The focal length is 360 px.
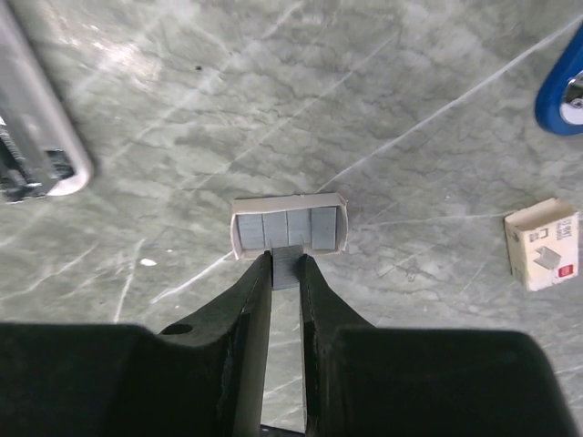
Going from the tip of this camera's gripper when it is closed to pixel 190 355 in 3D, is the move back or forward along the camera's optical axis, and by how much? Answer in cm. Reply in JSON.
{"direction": "back", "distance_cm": 10.4}

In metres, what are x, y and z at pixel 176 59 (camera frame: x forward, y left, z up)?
(0.147, 0.050, 0.065)

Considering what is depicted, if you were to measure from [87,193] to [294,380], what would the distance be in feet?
0.655

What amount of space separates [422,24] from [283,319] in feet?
0.605

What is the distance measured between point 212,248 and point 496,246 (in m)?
0.171

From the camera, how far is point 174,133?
0.163m

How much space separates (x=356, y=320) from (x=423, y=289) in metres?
0.170

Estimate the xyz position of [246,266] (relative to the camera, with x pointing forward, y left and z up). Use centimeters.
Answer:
(21.1, 3.0, -2.9)

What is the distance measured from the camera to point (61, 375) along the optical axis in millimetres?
32

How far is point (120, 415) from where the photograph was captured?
32 mm

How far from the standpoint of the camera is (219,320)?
0.079m

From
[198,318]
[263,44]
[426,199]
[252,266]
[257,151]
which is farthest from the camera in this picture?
[426,199]

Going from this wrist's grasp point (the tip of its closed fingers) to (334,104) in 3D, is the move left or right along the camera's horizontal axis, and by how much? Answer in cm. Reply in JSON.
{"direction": "right", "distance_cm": 2.2}

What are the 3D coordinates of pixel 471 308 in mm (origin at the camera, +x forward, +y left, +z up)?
(251, -122, -64)

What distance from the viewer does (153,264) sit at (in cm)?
20.4

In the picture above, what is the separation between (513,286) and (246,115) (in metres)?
0.210

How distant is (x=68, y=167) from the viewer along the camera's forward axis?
0.158m

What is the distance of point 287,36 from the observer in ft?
0.478

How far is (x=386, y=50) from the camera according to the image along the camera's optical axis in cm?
15.2

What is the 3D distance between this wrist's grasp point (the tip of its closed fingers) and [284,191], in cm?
4.8

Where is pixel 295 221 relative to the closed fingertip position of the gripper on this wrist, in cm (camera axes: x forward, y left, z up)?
(3.5, -0.4, 1.6)

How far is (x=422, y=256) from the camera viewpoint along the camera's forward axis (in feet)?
0.719

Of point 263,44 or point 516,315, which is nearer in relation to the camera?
point 263,44

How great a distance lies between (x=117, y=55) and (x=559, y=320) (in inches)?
13.02

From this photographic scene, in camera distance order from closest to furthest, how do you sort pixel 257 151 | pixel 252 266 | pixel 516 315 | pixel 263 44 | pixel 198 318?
pixel 198 318 → pixel 252 266 → pixel 263 44 → pixel 257 151 → pixel 516 315

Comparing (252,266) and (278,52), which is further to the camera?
(278,52)

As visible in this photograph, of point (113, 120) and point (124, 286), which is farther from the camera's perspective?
point (124, 286)
